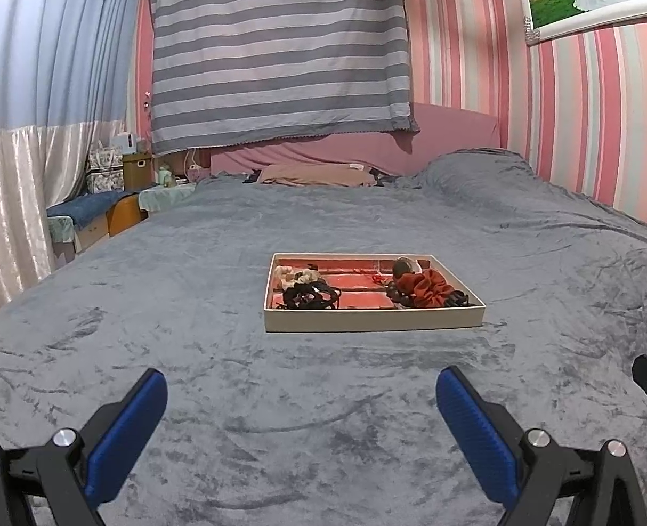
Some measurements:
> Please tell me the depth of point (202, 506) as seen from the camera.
0.191 metres
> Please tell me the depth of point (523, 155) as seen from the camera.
1.766 metres
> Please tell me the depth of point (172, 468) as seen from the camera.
0.221 metres
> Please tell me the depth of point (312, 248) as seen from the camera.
0.793 metres
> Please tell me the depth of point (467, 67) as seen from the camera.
1.917 metres
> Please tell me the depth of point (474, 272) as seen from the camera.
0.676 metres
